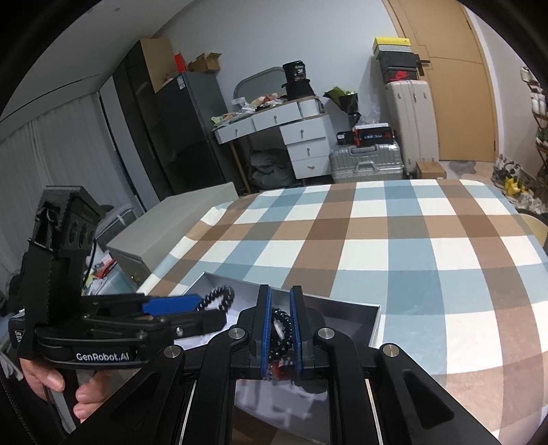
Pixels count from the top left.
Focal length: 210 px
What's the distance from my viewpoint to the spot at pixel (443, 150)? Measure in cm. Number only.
142.2
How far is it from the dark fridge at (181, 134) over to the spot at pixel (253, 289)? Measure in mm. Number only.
2134
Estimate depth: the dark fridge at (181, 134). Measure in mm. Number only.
1763
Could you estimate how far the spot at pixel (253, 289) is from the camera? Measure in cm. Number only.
18.9
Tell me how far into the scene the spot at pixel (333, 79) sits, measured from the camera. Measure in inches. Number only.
57.0
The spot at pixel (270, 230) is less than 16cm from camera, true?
no
